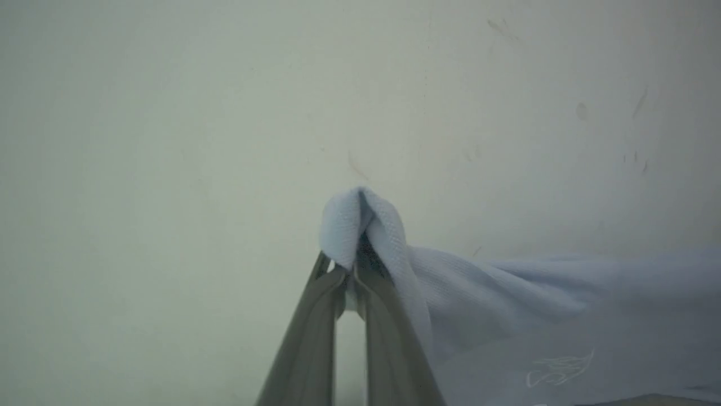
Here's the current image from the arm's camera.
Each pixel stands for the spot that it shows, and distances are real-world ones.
The point at (421, 92) to the point at (475, 52), how far? A rough figure will do.

Roughly 7 centimetres.

How far away from the viewer does the point at (500, 97) sit? A rough figure will do.

I'd estimate 29 centimetres.

I want to know how far the point at (421, 92) is from the camera. A rough figure will do.

29 centimetres, roughly.

Not the pixel distance, the real one: how far is the point at (570, 198) from the point at (553, 131)? A rough figure will do.

Looks like 8 centimetres.

depth from camera for the point at (553, 131)
A rough figure will do.

Its depth is about 30 centimetres.

